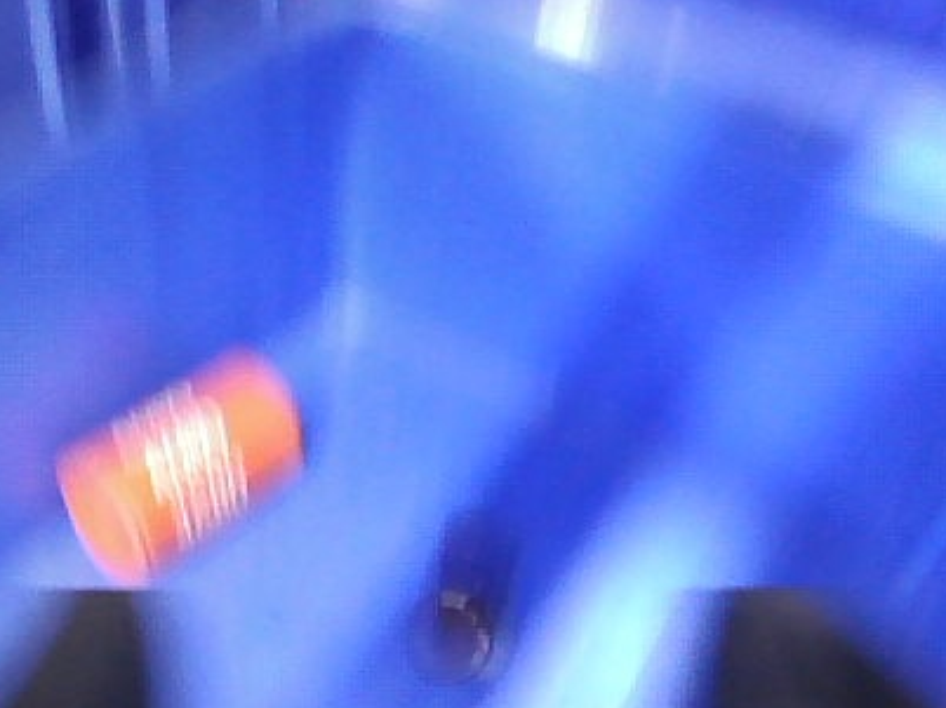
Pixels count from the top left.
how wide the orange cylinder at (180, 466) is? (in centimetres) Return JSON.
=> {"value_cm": 5}
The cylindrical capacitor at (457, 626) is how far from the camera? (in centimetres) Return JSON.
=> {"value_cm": 42}
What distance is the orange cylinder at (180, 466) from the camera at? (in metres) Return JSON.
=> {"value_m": 0.40}
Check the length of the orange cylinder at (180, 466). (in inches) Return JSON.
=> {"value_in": 4}
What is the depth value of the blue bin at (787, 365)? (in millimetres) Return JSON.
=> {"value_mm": 465}
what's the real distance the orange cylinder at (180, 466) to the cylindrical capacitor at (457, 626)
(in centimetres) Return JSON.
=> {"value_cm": 11}
